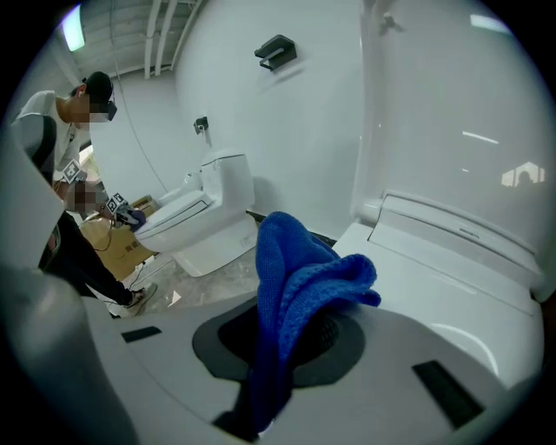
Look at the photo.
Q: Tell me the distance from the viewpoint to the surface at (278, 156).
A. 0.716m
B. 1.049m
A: A
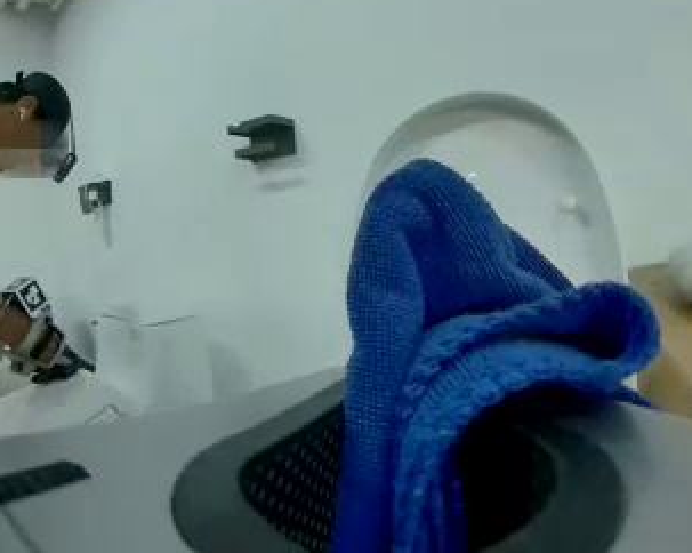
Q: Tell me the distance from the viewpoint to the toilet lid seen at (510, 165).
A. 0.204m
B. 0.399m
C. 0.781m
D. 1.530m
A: B
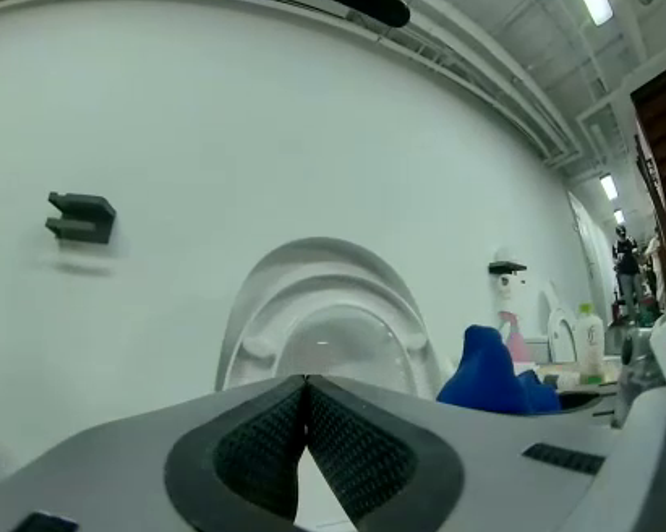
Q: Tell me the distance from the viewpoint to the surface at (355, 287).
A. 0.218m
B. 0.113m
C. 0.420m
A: C
